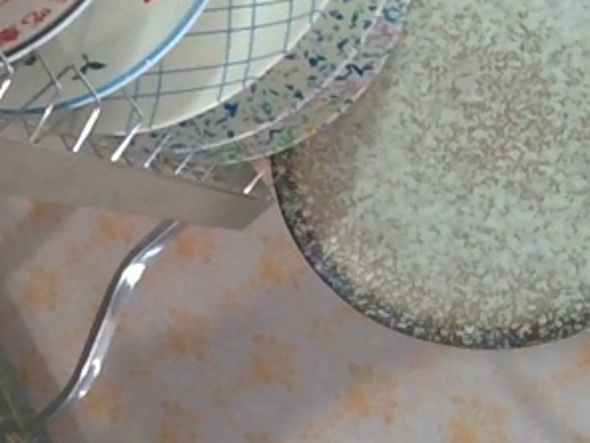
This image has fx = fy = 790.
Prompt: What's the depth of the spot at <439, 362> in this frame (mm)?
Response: Approximately 685 millimetres

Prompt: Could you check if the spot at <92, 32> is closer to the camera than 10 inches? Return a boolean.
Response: False

